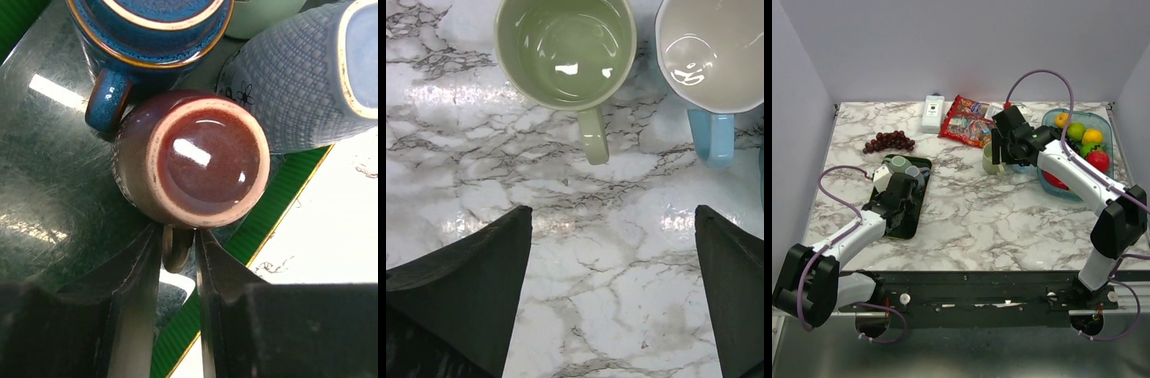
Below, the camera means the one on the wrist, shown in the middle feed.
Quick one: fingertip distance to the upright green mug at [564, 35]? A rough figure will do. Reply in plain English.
Measured from the fingertips, the upright green mug at [564, 35] is 19 centimetres away.
